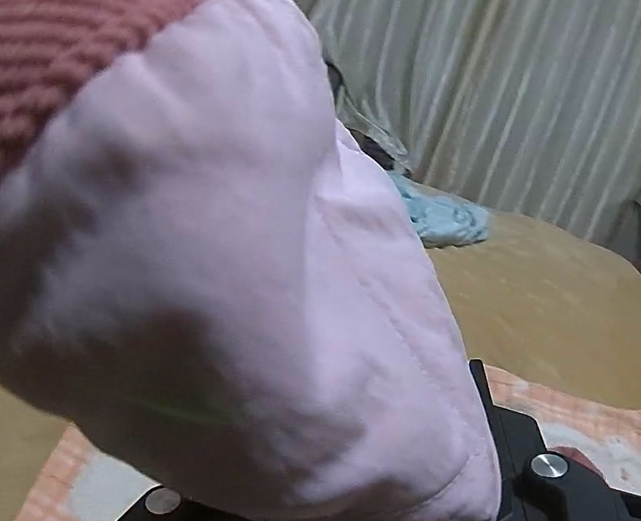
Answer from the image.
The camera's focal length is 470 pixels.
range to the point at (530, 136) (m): 2.38
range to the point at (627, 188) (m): 2.34
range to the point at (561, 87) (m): 2.23
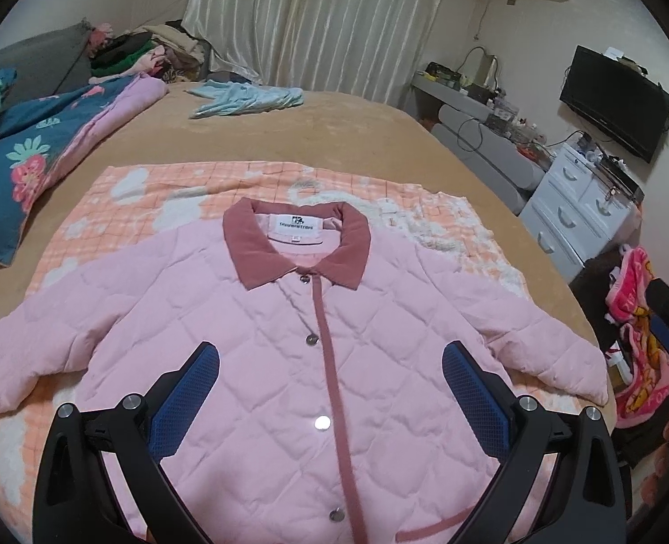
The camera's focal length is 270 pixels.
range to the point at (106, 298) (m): 0.24
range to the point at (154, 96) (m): 0.83
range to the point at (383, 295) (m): 0.37
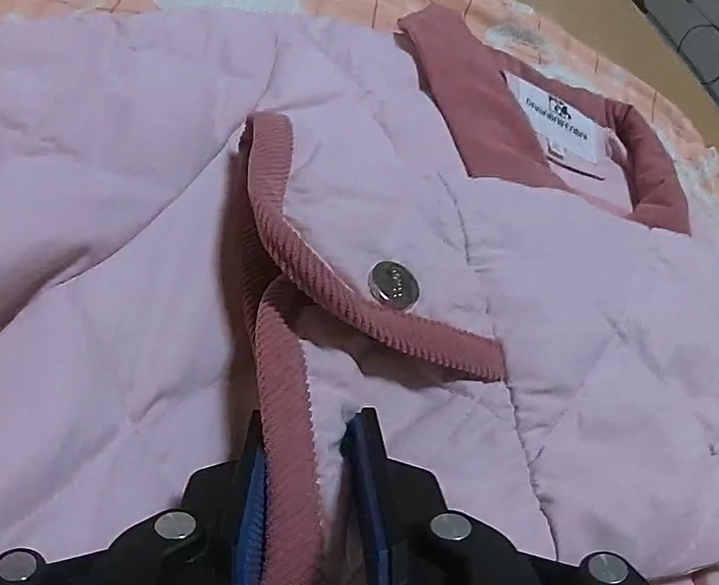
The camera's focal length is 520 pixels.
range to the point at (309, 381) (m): 0.12
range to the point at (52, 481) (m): 0.09
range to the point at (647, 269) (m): 0.20
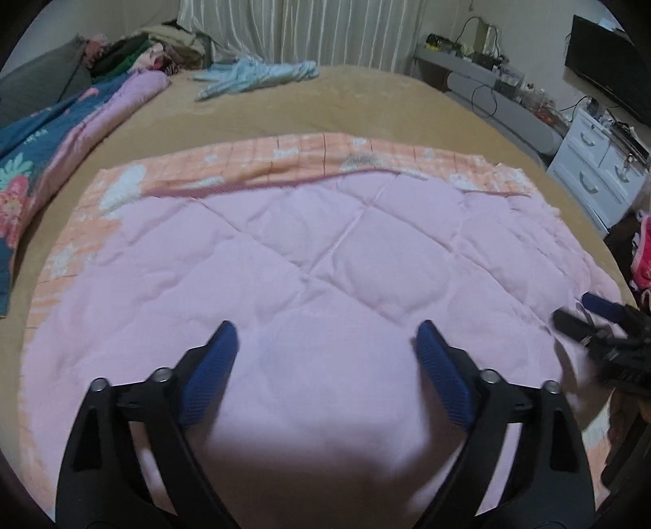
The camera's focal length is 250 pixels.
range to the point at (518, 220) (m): 0.20
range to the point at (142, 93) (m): 0.60
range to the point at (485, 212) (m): 0.20
